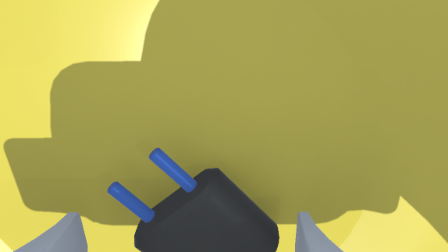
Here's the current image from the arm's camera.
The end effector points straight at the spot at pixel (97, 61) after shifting 1.0 in left and 2.2 in up.
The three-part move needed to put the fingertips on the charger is 0.2 in right, 0.3 in up and 0.3 in back.
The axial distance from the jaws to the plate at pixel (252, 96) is 0.4 in.
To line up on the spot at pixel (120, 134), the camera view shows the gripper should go up.
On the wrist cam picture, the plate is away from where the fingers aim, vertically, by 1.7 in up.
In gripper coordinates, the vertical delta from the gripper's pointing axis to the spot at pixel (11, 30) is 2.5 in up.
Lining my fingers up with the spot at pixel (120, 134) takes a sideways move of 0.8 in left.
